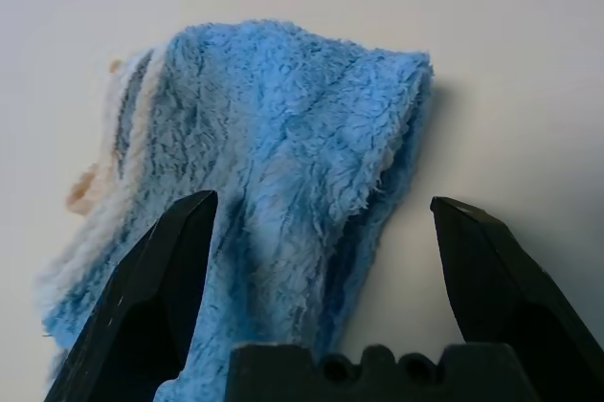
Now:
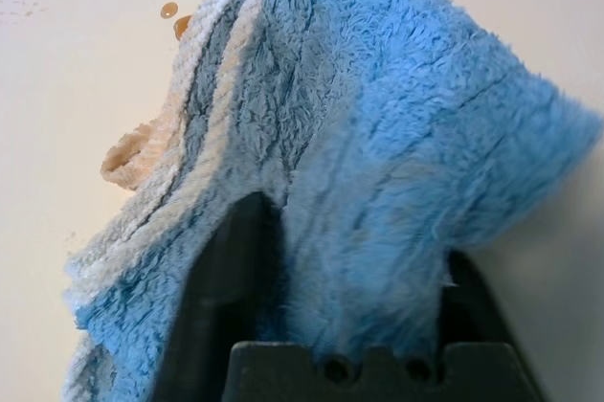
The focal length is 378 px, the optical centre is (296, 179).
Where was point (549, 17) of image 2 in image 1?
[408, 45]
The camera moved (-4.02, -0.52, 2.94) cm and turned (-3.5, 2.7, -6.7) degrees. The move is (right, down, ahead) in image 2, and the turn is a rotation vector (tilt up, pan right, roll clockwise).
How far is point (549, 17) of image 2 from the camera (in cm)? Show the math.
Same point in image 1: (408, 45)
Lens distortion: small
Without the rotation = (408, 45) rotated by (3.5, -2.7, 6.7) degrees = (407, 34)
Parallax in x = 407 - 549 = -142 px
Pixels from centre = 407 - 296 = 111 px
Depth = (focal length · move right - pixels from centre · move ahead) / parallax = (378 · (-4.02) - 111 · 2.94) / (-142) = (-1519.56 - 326.34) / (-142) = -1845.9 / (-142) = 13.0 cm
